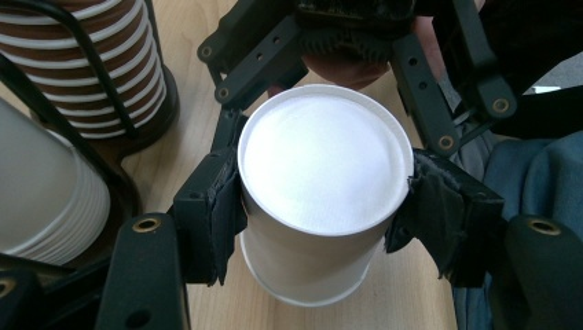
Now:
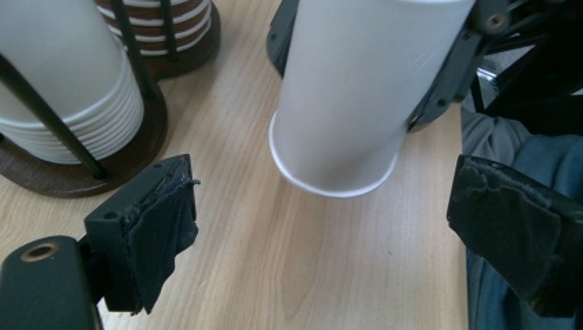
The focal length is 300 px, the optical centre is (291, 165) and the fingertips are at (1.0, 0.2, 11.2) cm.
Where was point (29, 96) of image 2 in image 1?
out of view
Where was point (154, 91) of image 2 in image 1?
[118, 174]
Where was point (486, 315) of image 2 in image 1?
out of view
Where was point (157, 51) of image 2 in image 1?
[114, 132]
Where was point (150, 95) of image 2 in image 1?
[115, 179]
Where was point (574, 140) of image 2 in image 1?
[539, 147]
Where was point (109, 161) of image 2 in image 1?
[77, 261]
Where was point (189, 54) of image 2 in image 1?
[148, 128]
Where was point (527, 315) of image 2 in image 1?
out of view
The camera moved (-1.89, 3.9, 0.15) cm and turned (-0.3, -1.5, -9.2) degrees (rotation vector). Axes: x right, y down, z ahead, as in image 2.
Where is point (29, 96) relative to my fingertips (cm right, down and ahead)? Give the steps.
Match in image 1: out of view, so can't triangulate
Estimated depth ≈ 10.8 cm
Right of the camera ≈ -9.6 cm
Down from the camera ≈ -2.5 cm
From the fingertips = (right, down, depth) - fingertips = (-9.6, -2.5, 10.8) - (1.0, 0.2, 11.2) = (-10.6, -2.7, -0.4) cm
Would the fingertips close on that exact spot? no
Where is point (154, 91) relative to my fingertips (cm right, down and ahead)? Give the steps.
Match in image 1: (118, 174)
Lens distortion: small
With the camera's turn undone = (118, 174) rotated by (0.3, 1.5, 9.2) degrees = (129, 146)
Parallax in y = 146 - 91 = 55 px
Pixels from centre = 146 - 165 = -19 px
Depth = (focal length * move down - pixels from centre * move ahead) / parallax = (300 * 3.9 - (-19) * 0.15) / 55 = (1170 - (-2.85)) / 55 = 1172.85 / 55 = 21.3 cm
Right of the camera = (x - centre x) * depth / focal length = (154 - 291) * 21.3 / 300 = -9.7 cm
Down from the camera = (y - centre y) * depth / focal length = (91 - 165) * 21.3 / 300 = -5.3 cm
From the fingertips = (right, down, depth) - fingertips = (-9.7, -5.3, 21.3) - (1.0, 0.2, 11.2) = (-10.7, -5.5, 10.1) cm
Would the fingertips close on that exact spot? no
